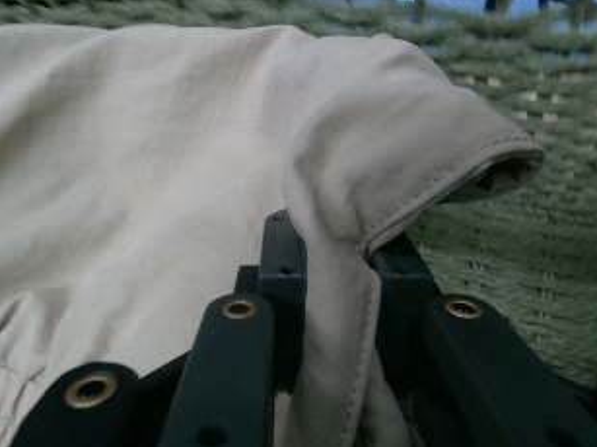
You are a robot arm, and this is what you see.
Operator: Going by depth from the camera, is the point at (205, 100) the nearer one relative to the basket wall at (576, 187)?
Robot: yes
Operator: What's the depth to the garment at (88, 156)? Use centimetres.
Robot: 15.1 centimetres
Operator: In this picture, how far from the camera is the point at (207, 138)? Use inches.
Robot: 5.9 inches
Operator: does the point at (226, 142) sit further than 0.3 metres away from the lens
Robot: no
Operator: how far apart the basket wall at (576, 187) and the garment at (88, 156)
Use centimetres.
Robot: 20.1 centimetres
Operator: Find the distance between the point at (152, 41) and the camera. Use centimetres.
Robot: 15.5 centimetres
